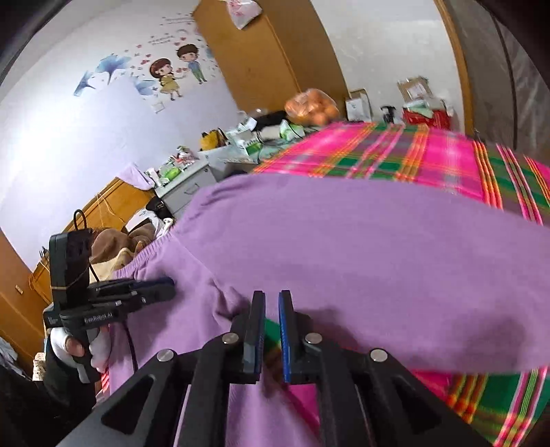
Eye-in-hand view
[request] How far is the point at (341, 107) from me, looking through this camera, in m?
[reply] Depth: 1.351 meters.
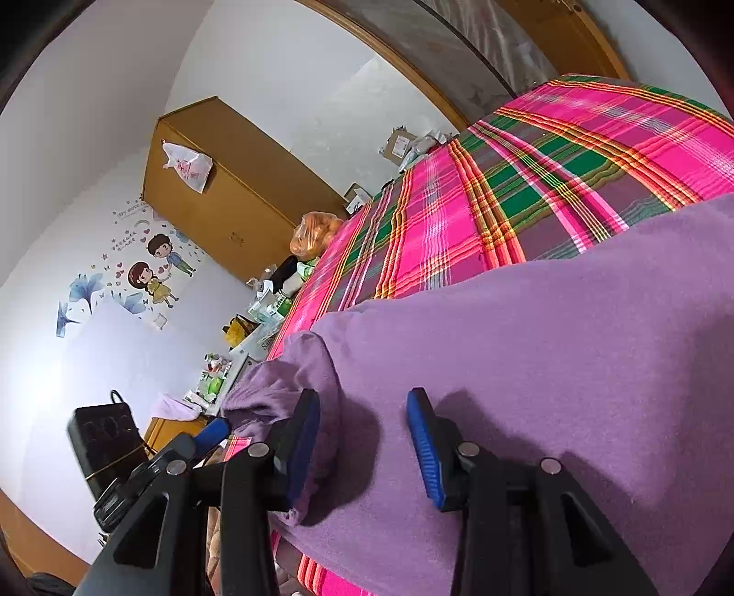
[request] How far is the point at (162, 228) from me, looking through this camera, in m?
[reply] Depth: 1.703 meters.
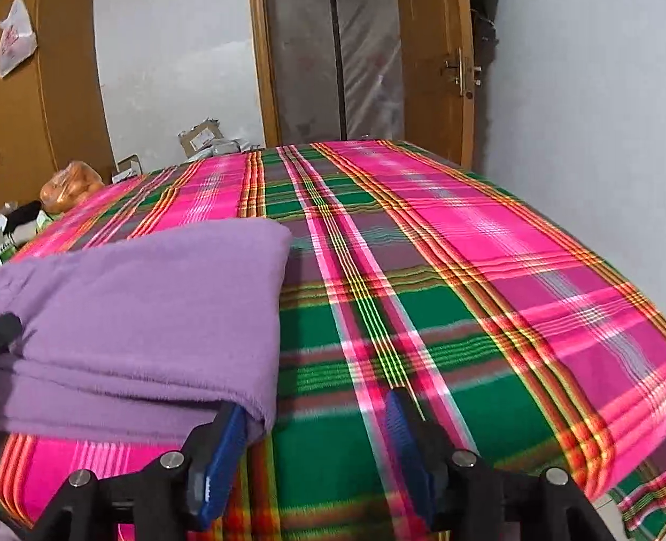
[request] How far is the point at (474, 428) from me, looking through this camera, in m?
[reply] Depth: 0.112 meters.
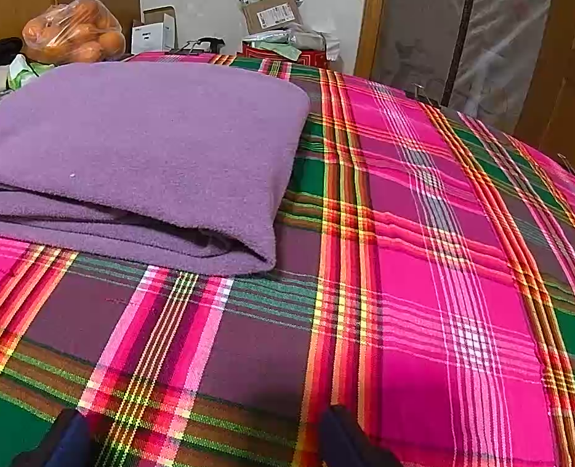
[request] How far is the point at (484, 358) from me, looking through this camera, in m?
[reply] Depth: 0.154 meters.
